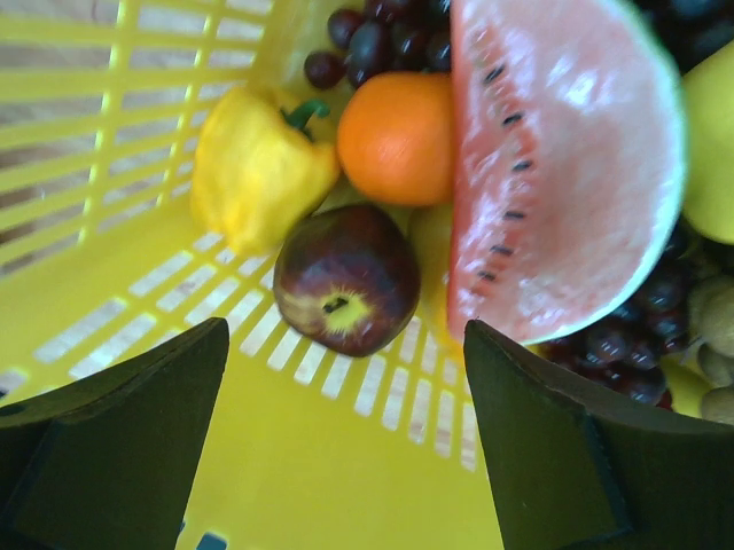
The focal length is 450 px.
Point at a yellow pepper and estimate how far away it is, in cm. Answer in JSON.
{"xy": [264, 172], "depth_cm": 20.8}
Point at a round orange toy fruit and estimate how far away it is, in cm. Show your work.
Pixel: (396, 125)
Edges: (395, 72), (395, 203)
Size in pixels = 203 - 72 = 131 px
Physical size ≈ 5.6 cm
Depth = focal length · physical size / size in pixels = 450 · 5.6 / 131 = 19.2 cm
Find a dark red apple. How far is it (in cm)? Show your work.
Pixel: (348, 277)
Edges: (284, 242), (414, 309)
Size in pixels = √((414 - 284)² + (309 - 242)²) = 146 px
Physical size ≈ 6.9 cm
Depth = focal length · physical size / size in pixels = 450 · 6.9 / 146 = 21.3 cm
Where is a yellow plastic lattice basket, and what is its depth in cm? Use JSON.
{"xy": [333, 452], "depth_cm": 19.3}
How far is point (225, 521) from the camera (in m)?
0.152
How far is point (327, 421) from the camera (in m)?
0.202
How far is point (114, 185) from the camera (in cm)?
18.8
